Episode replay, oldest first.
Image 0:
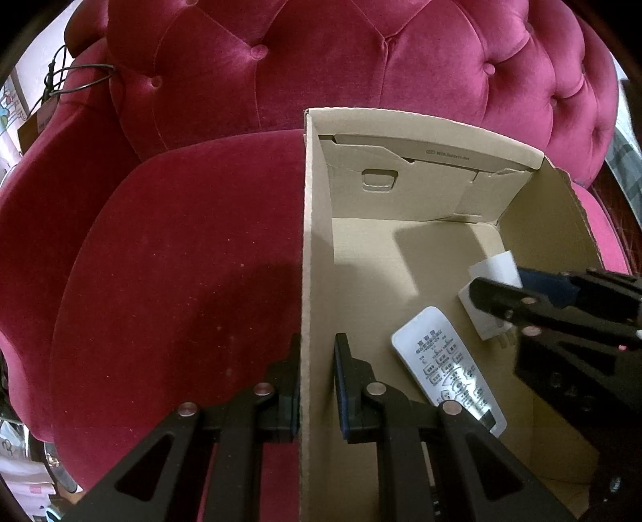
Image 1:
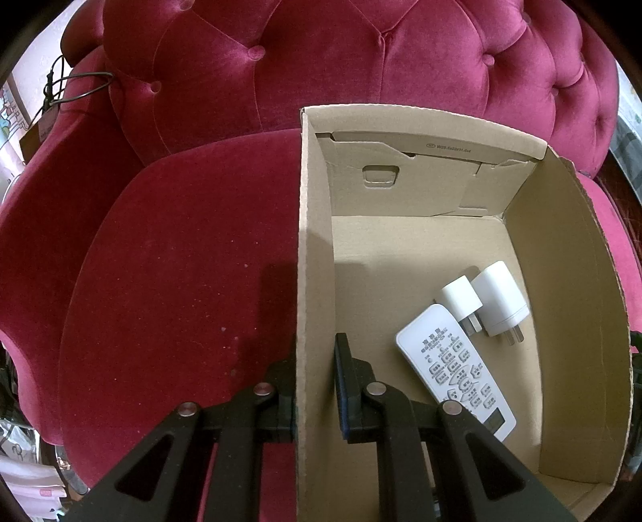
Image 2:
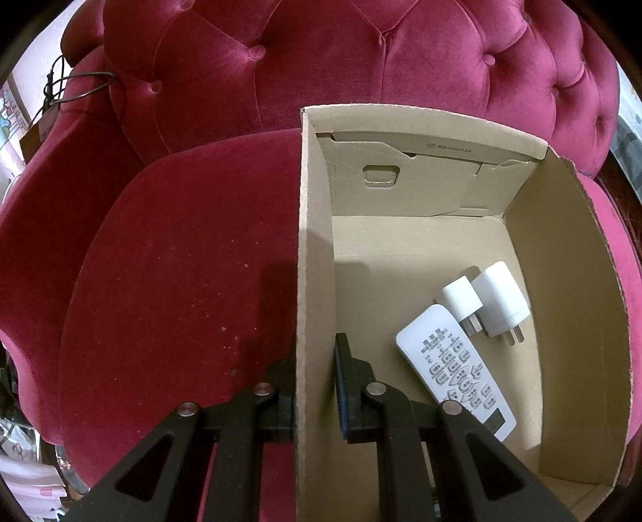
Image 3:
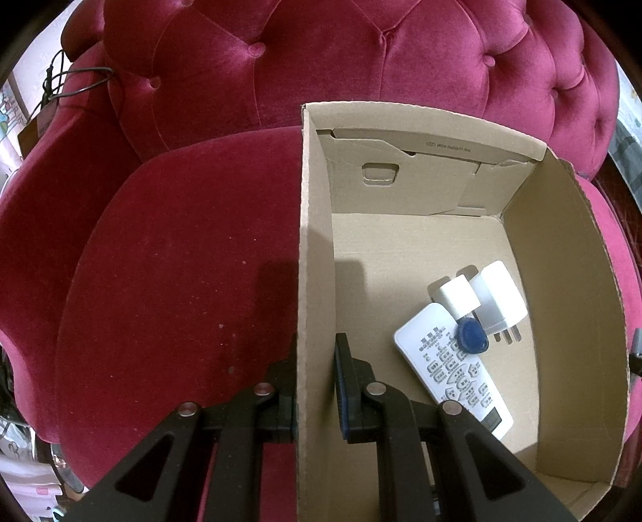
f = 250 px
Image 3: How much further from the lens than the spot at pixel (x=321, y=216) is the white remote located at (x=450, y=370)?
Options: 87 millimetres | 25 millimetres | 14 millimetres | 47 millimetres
25 millimetres
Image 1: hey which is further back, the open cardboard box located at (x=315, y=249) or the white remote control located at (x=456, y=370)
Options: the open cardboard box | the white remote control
the white remote control
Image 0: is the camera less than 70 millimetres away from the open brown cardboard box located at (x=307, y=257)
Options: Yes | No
No
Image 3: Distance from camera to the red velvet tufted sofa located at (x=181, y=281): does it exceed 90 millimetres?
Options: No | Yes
Yes
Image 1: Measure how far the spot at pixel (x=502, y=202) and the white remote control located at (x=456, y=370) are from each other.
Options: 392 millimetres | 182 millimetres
182 millimetres
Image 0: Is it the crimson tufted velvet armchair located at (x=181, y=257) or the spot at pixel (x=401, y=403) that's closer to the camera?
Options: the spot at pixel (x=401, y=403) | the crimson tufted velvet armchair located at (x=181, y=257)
the spot at pixel (x=401, y=403)
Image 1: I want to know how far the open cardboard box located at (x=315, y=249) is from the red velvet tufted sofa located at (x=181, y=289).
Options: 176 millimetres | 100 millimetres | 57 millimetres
176 millimetres
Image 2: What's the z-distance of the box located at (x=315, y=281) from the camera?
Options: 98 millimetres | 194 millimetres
98 millimetres
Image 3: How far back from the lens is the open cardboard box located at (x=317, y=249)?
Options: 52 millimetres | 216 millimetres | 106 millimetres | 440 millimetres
106 millimetres
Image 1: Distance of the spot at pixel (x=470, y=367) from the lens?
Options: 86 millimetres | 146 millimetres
146 millimetres
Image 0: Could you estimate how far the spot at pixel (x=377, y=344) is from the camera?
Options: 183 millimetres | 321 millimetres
183 millimetres
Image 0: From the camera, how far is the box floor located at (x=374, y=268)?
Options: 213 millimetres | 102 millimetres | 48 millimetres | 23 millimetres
213 millimetres
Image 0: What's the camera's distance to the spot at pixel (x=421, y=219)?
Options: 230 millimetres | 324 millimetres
230 millimetres
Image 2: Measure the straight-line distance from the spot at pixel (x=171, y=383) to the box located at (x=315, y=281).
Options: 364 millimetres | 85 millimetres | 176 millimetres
176 millimetres
